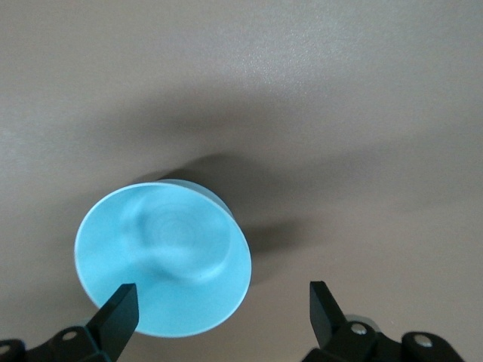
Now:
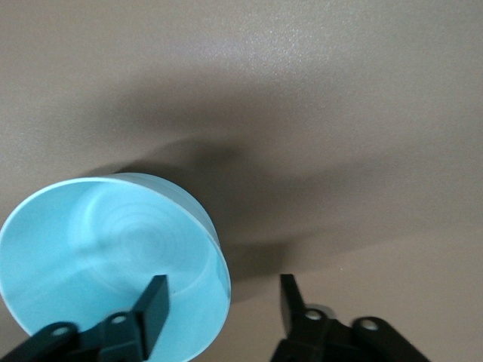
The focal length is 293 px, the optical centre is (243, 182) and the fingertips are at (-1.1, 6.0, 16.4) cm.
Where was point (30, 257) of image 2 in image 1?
[96, 247]
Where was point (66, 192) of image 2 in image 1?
[120, 197]
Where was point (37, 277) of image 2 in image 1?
[101, 264]
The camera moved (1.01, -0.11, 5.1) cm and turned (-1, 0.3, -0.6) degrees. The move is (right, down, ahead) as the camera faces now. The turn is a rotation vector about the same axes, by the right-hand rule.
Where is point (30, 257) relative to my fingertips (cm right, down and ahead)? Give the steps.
Match in image 1: (96, 247)
Lens distortion: small
Corrected for the turn = (96, 247) rotated by (1, -0.3, 0.6) degrees = (94, 240)
Parallax in x = 94 - 30 = 64 px
Pixels from centre = 94 - 243 = -149 px
Depth = (focal length × move right - pixels from centre × move ahead) / parallax = (293 × 1.01 - (-149) × 5.1) / 64 = (295.93 - (-759.9)) / 64 = 1055.83 / 64 = 16.5 cm
Right of the camera = (x - centre x) × depth / focal length = (30 - 243) × 16.5 / 293 = -12.0 cm
Down from the camera = (y - centre y) × depth / focal length = (257 - 182) × 16.5 / 293 = 4.2 cm
Offset = (right, down, depth) - fingertips = (-12.0, 4.2, 16.5) - (-1.1, 6.0, 16.4) = (-10.9, -1.8, 0.1) cm
If I closed now, would that point be between the fingertips? no
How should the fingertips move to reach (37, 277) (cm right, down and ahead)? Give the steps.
Match in image 1: (101, 264)
Lens distortion: small
Corrected for the turn = (101, 264) rotated by (1, -0.3, 0.6) degrees = (99, 257)
Parallax in x = 99 - 37 = 62 px
Pixels from centre = 99 - 243 = -144 px
Depth = (focal length × move right - pixels from centre × move ahead) / parallax = (293 × 1.01 - (-144) × 5.1) / 62 = (295.93 - (-734.4)) / 62 = 1030.33 / 62 = 16.6 cm
Right of the camera ≈ -11.8 cm
Down from the camera ≈ 5.5 cm
Offset = (right, down, depth) - fingertips = (-11.8, 5.5, 16.6) - (-1.1, 6.0, 16.4) = (-10.7, -0.5, 0.2) cm
If I closed now, would that point be between the fingertips? no
